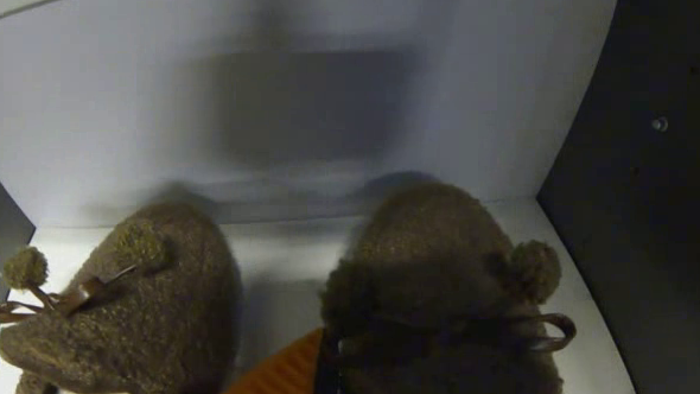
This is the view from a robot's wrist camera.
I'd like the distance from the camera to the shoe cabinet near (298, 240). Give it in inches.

7.9 inches.

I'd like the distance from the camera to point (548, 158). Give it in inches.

7.8 inches.

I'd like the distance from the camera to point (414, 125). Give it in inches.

6.6 inches.

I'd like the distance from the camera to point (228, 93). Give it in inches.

5.5 inches.

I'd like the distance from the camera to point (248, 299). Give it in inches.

6.9 inches.

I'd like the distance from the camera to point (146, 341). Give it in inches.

4.1 inches.

